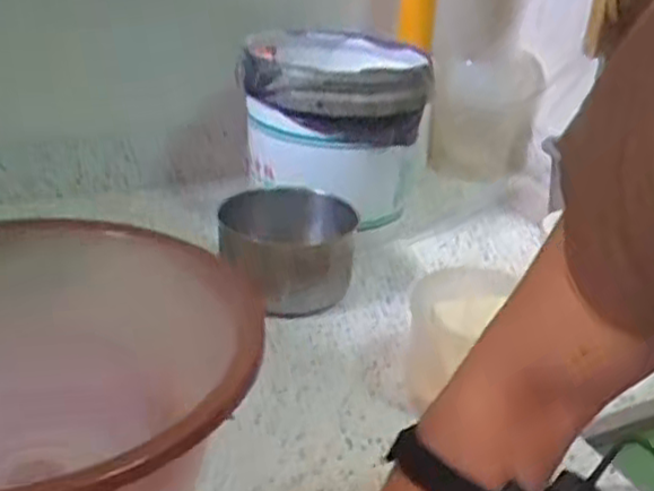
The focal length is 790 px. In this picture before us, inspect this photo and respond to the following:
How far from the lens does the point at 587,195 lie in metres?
0.301

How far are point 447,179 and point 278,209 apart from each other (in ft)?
1.073

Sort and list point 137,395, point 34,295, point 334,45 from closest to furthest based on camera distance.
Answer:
point 34,295
point 137,395
point 334,45

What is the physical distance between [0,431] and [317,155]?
1.291ft

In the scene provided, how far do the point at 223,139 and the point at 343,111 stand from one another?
0.742 ft

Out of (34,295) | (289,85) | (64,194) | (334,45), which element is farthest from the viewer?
(64,194)

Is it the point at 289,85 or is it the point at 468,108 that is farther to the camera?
the point at 468,108

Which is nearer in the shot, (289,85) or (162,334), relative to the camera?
(162,334)

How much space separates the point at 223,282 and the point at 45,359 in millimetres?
152

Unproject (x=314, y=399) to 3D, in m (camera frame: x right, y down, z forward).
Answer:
(-0.010, 0.126, 0.642)

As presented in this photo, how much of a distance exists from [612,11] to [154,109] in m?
0.526

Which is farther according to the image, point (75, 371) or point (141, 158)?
point (141, 158)

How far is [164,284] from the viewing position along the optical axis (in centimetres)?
62.5

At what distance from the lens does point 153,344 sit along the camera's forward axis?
64.8 centimetres

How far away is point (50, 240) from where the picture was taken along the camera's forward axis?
592mm

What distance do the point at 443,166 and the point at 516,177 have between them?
3.96 inches

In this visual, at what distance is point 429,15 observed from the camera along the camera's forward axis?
3.201 feet

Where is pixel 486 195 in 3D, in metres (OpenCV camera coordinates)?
(0.211, -0.067, 1.038)

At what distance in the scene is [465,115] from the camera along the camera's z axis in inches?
41.57

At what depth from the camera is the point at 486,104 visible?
3.524 feet

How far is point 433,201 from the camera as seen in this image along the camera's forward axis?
107.6cm

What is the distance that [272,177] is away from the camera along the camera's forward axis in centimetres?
83.9

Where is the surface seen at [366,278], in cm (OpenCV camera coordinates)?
(4.3, 3.6, 84.3)
